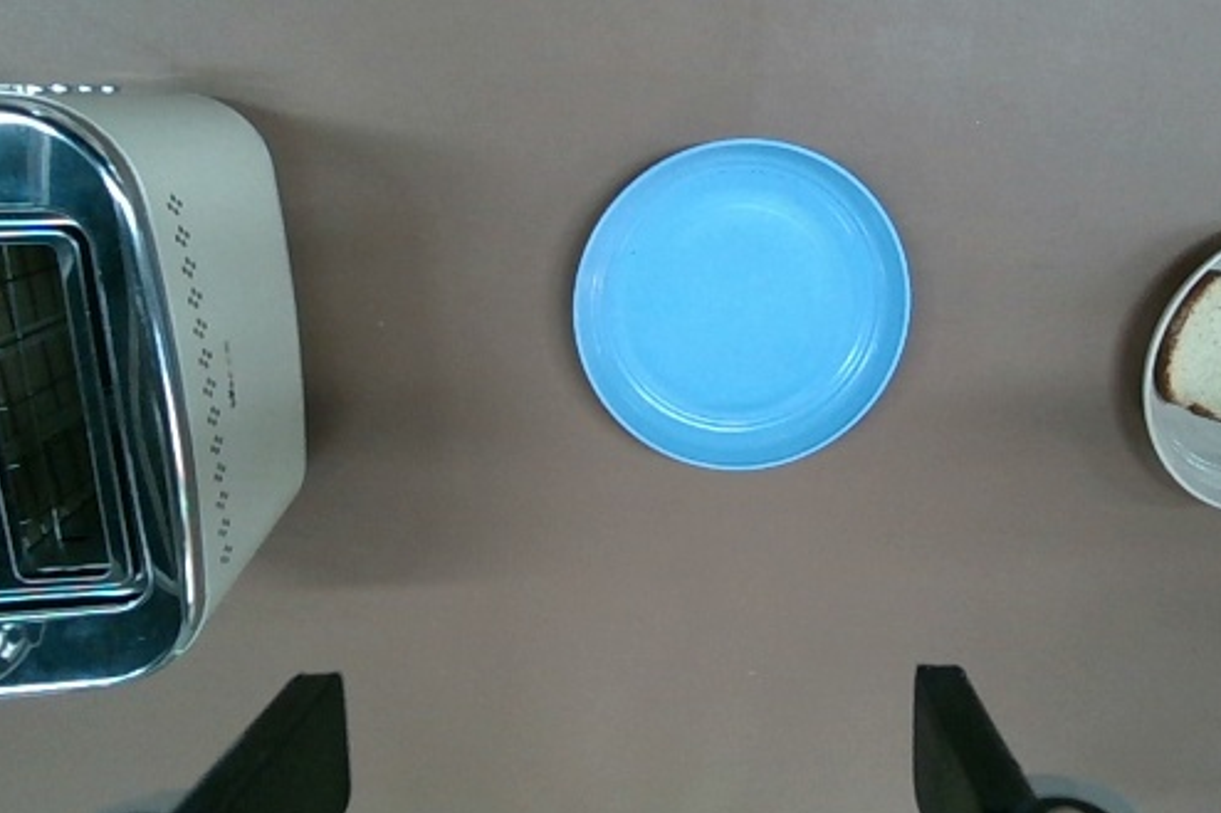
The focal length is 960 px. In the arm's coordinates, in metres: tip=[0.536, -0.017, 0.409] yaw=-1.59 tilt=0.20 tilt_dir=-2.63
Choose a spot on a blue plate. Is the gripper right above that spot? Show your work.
Blue plate: at (742, 290)
Spot straight below the gripper: (607, 255)
Gap right in the picture ≈ 0.080 m
Gap up in the picture ≈ -0.026 m
Picture right, in the arm's axes = (cos(yaw), sin(yaw)) = (cos(-1.59), sin(-1.59)) = (-0.019, -1.000)
Picture up, in the arm's axes = (-sin(yaw), cos(yaw)) = (1.000, -0.019)
Move = gap right × picture right + gap up × picture up = 0.080 × (-0.019, -1.000) + (-0.026) × (1.000, -0.019) = (-0.028, -0.080) m
Goal = tip + move = (0.536, -0.017) + (-0.028, -0.080) = (0.508, -0.097) m
Length of the move = √((-0.028)² + (-0.080)²) = 0.085 m
Lined up (within 0.02 m)? 0.085 ≥ 0.02, so no
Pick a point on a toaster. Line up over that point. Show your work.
Toaster: at (105, 401)
Spot straight below the gripper: (607, 255)
Gap right in the picture ≈ -0.203 m
Gap up in the picture ≈ -0.019 m
Picture right, in the arm's axes = (cos(yaw), sin(yaw)) = (cos(-1.59), sin(-1.59)) = (-0.019, -1.000)
Picture up, in the arm's axes = (-sin(yaw), cos(yaw)) = (1.000, -0.019)
Move = gap right × picture right + gap up × picture up = -0.203 × (-0.019, -1.000) + (-0.019) × (1.000, -0.019) = (-0.015, 0.203) m
Goal = tip + move = (0.536, -0.017) + (-0.015, 0.203) = (0.521, 0.186) m
Length of the move = √((-0.015)² + 0.203²) = 0.204 m
Lined up to begin with (within 0.02 m)? 0.204 ≥ 0.02, so no
